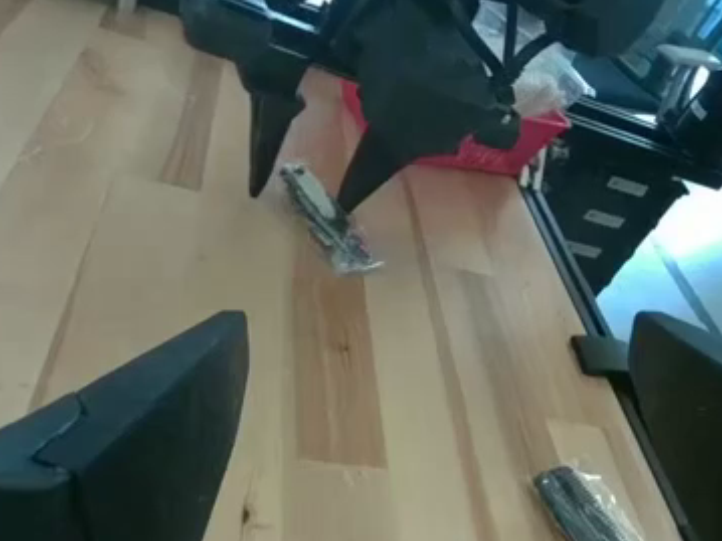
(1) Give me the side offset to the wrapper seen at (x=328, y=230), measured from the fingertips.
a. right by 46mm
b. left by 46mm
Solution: b.
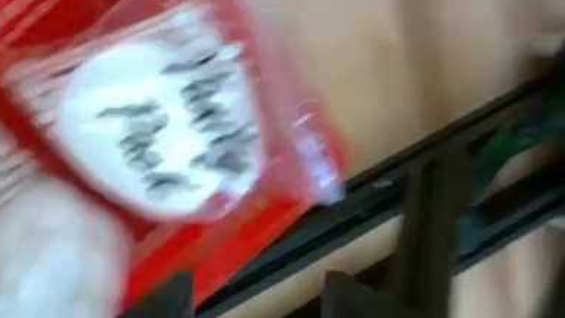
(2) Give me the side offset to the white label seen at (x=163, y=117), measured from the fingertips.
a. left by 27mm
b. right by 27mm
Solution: a.
